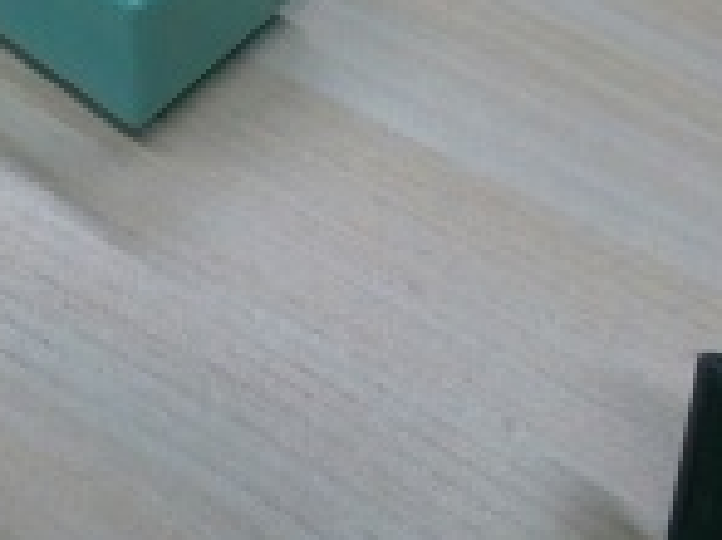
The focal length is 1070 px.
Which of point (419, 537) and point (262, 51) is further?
point (262, 51)

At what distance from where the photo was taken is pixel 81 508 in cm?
10.1

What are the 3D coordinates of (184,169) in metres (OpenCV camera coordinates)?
(-0.021, -0.012, 0.125)

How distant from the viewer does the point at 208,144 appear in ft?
0.418

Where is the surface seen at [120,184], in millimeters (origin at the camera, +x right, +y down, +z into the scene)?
(-28, -10, 122)

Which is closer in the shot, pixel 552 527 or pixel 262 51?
pixel 552 527

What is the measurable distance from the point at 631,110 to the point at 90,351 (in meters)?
0.073

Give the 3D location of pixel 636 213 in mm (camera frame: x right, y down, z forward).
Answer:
(31, -6, 132)

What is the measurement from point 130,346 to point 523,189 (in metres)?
0.050

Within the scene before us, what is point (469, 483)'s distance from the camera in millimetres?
110

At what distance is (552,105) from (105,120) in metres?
0.055

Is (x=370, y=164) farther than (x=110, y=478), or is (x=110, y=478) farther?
(x=370, y=164)

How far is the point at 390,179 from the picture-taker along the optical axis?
5.08 inches

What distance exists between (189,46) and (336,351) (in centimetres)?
3.8

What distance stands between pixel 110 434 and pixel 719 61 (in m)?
0.092

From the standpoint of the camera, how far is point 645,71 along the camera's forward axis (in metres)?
0.145

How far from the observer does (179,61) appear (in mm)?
120

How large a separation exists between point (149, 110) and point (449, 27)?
4.3 cm

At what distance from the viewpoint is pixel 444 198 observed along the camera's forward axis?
129 mm

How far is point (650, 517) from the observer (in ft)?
0.366

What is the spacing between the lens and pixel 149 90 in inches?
4.69
